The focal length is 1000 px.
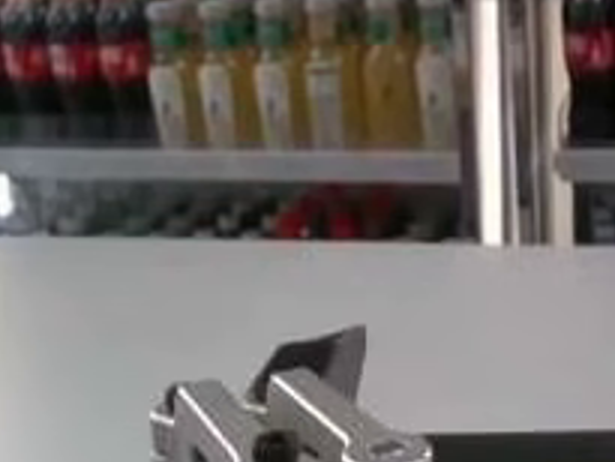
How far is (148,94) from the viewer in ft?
4.570

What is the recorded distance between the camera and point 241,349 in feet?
1.971

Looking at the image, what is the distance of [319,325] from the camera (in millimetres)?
616

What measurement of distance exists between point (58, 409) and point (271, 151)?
0.782m

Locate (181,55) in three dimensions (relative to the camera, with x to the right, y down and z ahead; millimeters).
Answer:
(-157, -230, 1352)

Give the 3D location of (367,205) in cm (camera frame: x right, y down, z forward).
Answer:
(8.9, -3.7, 143.8)

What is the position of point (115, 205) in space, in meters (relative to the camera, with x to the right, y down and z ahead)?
(-0.283, -0.044, 1.646)

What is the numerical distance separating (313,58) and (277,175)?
15.6 cm

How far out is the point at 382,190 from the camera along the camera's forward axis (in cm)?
146.4

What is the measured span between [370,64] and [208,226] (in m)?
0.410

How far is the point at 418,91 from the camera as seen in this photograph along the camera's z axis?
4.072ft

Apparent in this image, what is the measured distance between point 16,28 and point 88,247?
722 millimetres

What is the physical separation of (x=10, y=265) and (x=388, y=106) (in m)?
0.597

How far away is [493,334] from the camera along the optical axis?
22.59 inches

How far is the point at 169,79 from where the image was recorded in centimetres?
135.7

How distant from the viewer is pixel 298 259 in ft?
2.366

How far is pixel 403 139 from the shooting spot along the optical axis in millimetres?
1266
